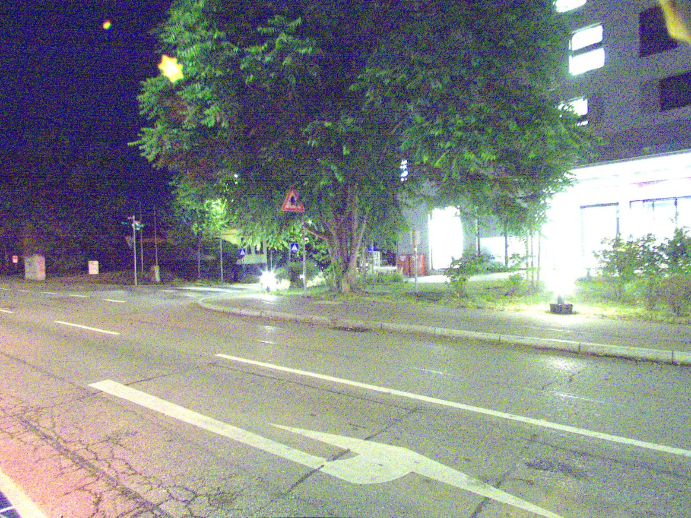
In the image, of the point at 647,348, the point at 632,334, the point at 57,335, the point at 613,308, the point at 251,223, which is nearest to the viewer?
the point at 647,348

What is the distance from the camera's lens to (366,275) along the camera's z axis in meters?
17.3

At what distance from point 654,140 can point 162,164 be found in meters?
18.3

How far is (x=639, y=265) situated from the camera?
34.5 feet

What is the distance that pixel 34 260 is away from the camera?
27.7 metres

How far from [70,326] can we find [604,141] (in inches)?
472

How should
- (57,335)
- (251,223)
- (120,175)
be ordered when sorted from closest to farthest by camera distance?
(57,335), (251,223), (120,175)

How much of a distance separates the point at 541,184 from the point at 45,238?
30.4 metres

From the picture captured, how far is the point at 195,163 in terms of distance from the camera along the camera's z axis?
11327 millimetres

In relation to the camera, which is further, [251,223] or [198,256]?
[198,256]

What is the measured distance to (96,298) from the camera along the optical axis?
52.5ft

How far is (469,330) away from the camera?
24.8ft

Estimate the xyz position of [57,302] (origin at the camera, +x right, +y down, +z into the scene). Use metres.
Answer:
(-10.12, 1.48, 14.42)

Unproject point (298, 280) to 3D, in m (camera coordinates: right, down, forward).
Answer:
(-2.31, 1.02, 21.00)

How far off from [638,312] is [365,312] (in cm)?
517

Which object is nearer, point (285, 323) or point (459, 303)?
point (285, 323)

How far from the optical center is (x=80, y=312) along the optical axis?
11.4 m

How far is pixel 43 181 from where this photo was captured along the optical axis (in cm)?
2804

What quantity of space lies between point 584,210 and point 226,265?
29.6m

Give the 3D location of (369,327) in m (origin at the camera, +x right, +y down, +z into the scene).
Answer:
(0.46, 1.31, 8.57)

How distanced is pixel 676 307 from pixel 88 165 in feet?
102

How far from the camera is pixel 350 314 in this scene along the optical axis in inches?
378

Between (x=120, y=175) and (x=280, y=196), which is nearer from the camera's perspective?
(x=280, y=196)
